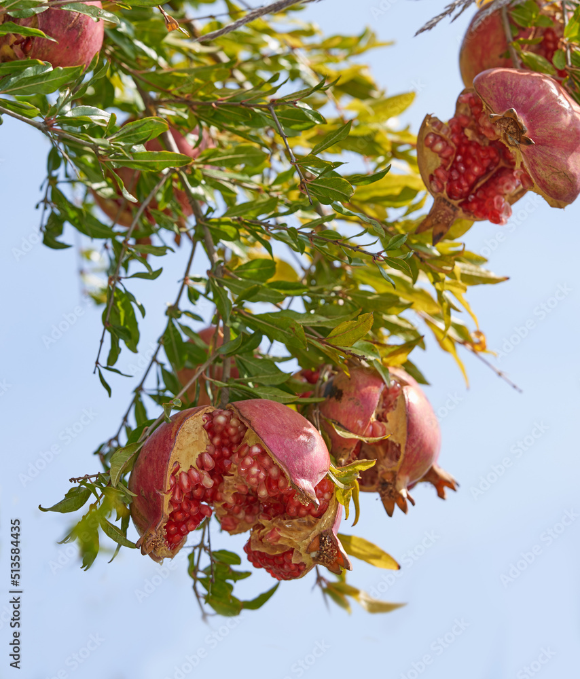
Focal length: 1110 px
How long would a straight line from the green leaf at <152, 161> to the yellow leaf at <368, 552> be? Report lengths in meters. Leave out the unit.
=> 0.263
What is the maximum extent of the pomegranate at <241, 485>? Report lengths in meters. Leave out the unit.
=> 0.107
